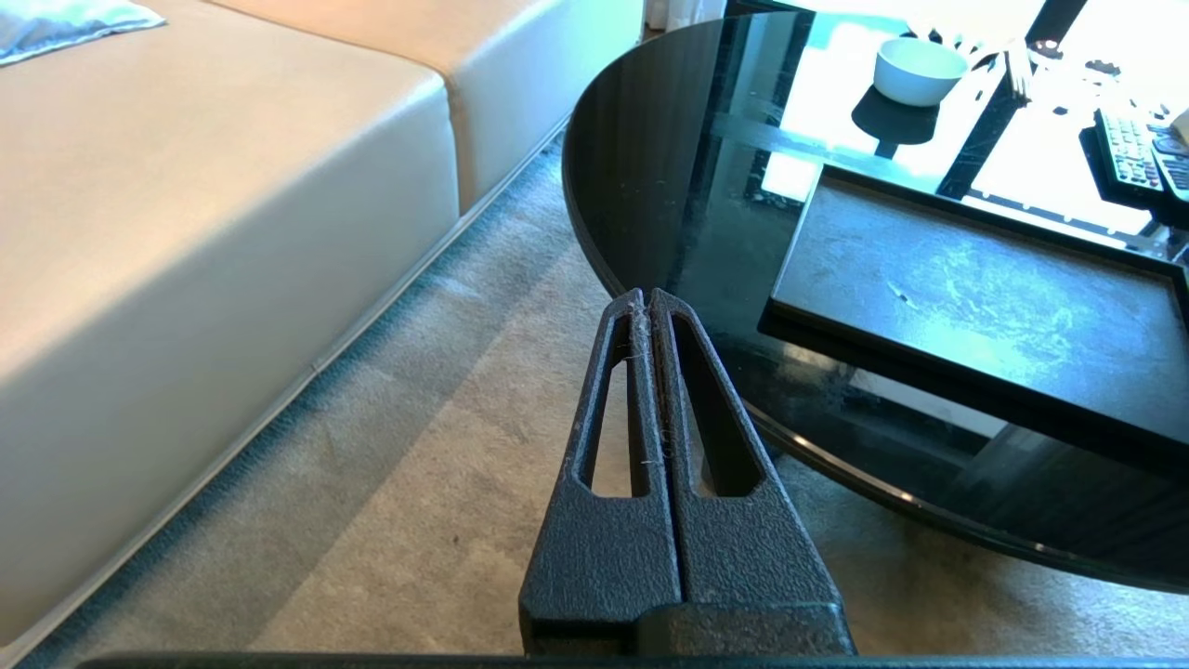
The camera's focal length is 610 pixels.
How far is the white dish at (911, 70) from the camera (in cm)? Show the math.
Actual size ≈ 10.4 cm
Endpoints: (876, 60), (955, 84)
Size in the image = √((955 − 876)² + (84 − 60)²) = 83 px
Distance from the camera = focal length × actual size ÷ size in the image = 610 × 10.4 ÷ 83 = 76.4 cm
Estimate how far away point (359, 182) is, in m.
0.77
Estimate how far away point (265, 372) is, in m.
0.74
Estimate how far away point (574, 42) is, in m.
1.20
